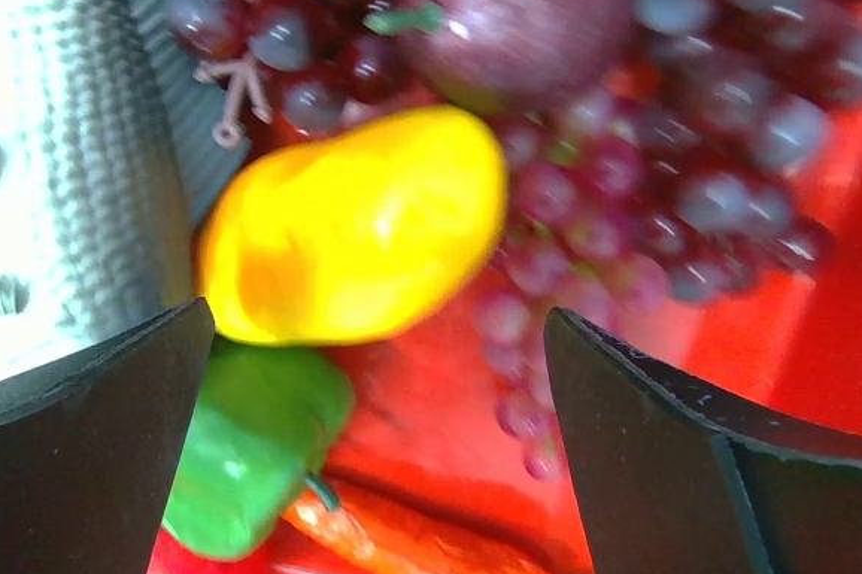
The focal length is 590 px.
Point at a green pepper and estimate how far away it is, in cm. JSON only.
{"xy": [273, 407], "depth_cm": 18.2}
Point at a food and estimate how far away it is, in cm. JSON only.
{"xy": [339, 237], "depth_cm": 14.8}
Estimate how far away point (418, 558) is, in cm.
23.6
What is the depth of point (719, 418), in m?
0.078
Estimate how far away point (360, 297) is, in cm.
14.9
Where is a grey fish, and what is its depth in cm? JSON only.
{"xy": [75, 163], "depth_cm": 13.7}
